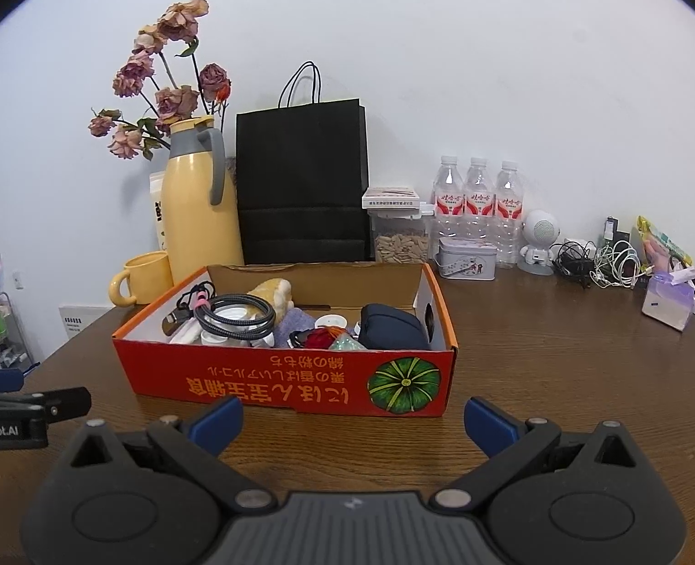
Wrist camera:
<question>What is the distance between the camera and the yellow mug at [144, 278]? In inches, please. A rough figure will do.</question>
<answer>Approx. 21 inches</answer>
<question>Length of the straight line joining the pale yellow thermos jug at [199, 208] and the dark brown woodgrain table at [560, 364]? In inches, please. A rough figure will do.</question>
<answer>Approx. 22 inches</answer>
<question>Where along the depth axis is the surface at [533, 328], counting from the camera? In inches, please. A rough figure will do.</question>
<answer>Approx. 16 inches</answer>
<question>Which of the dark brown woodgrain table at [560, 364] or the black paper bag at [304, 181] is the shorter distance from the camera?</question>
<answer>The dark brown woodgrain table</answer>
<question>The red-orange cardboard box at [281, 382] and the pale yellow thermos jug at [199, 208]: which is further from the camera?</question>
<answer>The pale yellow thermos jug</answer>
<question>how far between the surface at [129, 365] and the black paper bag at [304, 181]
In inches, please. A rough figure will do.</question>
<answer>Approx. 18 inches</answer>
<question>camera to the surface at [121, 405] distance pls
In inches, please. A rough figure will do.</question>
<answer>Approx. 11 inches</answer>
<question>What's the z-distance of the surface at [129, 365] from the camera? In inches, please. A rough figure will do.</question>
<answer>Approx. 11 inches</answer>
